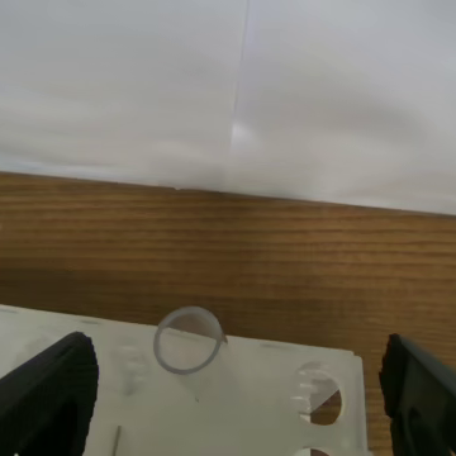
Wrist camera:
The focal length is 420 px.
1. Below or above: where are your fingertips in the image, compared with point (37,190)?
In the image, the fingertips are below point (37,190).
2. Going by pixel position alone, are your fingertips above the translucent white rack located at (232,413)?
Yes.
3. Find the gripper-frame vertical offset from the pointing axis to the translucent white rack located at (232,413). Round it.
Nudge it 0.04 m down.
